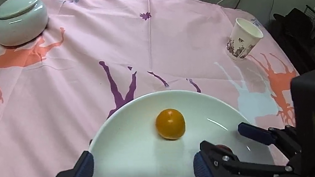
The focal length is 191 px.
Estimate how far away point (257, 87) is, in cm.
34.4
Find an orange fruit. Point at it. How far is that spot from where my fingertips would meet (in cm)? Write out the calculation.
Where the fingertips would meet: at (142, 154), depth ≈ 13.1 cm
Orange fruit: at (170, 124), depth ≈ 23.4 cm
Forward = object depth − fingertip depth = 23.4 − 13.1 = 10.3 cm
Right of the fingertips ≈ 3.5 cm
Down from the fingertips ≈ -1.1 cm
Straight-line distance = √(forward² + right² + down²) = √(10.3² + 3.5² + (-1.1)²) = 10.9 cm
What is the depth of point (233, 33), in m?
0.365
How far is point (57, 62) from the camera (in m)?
0.314
